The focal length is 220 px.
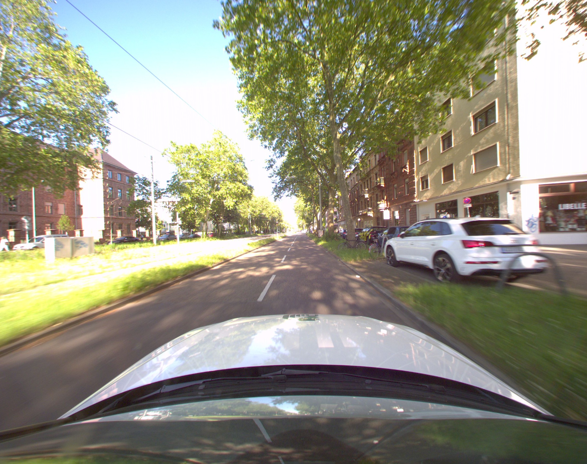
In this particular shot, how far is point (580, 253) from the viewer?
9.81m

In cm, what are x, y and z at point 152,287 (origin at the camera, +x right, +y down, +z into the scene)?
(-378, 147, 572)

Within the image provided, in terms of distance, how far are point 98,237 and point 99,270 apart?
4791 centimetres

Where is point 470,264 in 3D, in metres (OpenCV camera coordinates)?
(3.70, 0.72, 4.71)

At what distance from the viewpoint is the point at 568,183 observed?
12736 mm

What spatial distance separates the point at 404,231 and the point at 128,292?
8.06 meters

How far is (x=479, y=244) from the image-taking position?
4700 mm

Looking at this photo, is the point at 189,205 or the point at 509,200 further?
the point at 189,205

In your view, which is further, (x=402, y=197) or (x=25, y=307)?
(x=402, y=197)

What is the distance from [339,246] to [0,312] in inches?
523

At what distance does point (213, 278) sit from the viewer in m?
7.29

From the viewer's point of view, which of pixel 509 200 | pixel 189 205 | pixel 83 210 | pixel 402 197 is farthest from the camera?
pixel 83 210

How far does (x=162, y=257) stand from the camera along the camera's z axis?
12433 millimetres

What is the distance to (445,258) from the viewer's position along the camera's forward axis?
526cm

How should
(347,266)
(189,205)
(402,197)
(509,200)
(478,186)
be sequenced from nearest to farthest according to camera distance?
(347,266) < (509,200) < (478,186) < (402,197) < (189,205)

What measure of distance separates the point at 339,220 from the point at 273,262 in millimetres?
64048

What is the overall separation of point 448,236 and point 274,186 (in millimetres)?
31486

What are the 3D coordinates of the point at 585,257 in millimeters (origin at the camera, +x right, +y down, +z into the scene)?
(11690, 1085, 8922)

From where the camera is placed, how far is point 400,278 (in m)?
6.16

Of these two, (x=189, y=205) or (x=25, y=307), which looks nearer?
(x=25, y=307)

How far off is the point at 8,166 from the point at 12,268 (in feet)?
63.4

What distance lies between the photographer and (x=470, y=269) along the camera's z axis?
4710mm

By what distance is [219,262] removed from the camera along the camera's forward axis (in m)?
10.4
